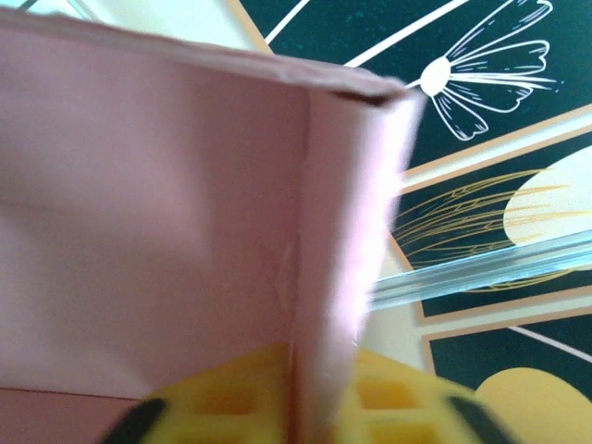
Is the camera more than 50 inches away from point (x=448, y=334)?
Nope.
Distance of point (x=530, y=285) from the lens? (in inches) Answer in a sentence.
The z-distance from the camera to point (x=530, y=285) is 23.9 inches.
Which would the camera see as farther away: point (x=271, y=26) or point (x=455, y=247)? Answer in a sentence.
Between point (x=455, y=247) and point (x=271, y=26), the one that lies farther from the camera is point (x=455, y=247).
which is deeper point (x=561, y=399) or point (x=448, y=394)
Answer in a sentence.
Out of point (x=561, y=399) and point (x=448, y=394), the one further from the camera is point (x=561, y=399).
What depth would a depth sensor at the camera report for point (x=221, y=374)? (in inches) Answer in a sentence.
Point (x=221, y=374) is at a depth of 2.9 inches.
